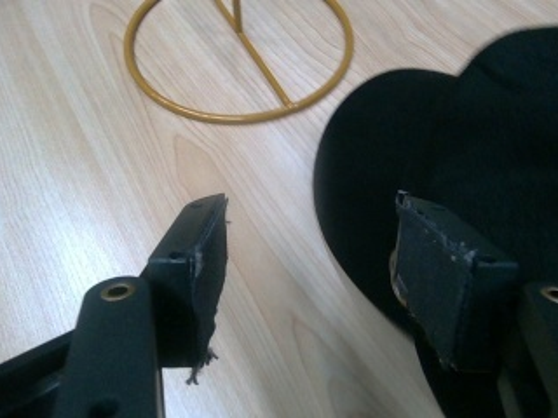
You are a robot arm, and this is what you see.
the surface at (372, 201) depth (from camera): 0.191 m.
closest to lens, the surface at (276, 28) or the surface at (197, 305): The surface at (197, 305).
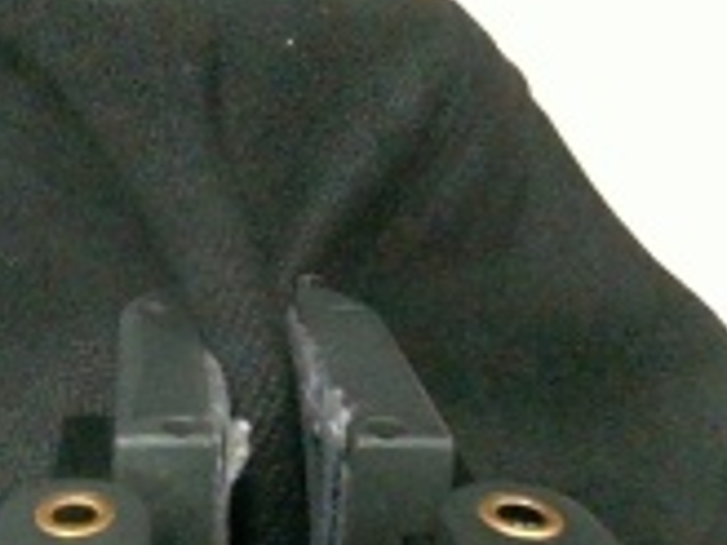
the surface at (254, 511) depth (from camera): 0.091 m.
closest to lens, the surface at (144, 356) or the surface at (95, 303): The surface at (144, 356).
